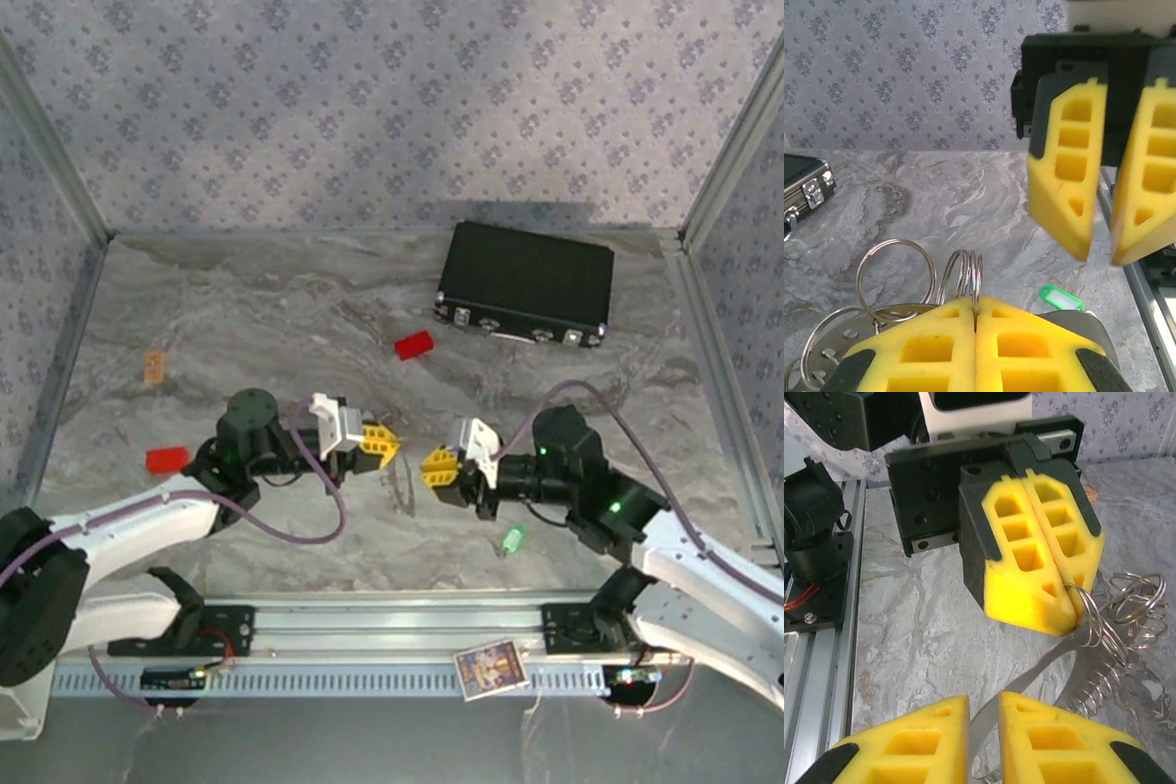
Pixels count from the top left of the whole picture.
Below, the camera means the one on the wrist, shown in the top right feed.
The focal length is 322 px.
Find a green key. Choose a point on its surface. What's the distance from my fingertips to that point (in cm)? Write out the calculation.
Where the fingertips would meet: at (972, 317), depth: about 9.3 cm
Green key: at (1060, 297), depth: about 33.4 cm
Ahead = object depth - fingertip depth = 33.4 - 9.3 = 24.1 cm
Right of the fingertips: about 9.5 cm
Down from the fingertips: about 7.1 cm
Distance = sqrt(ahead^2 + right^2 + down^2) = sqrt(24.1^2 + 9.5^2 + 7.1^2) = 26.9 cm
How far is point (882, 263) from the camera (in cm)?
39.2
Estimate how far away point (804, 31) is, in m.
0.652
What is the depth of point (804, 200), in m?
0.454
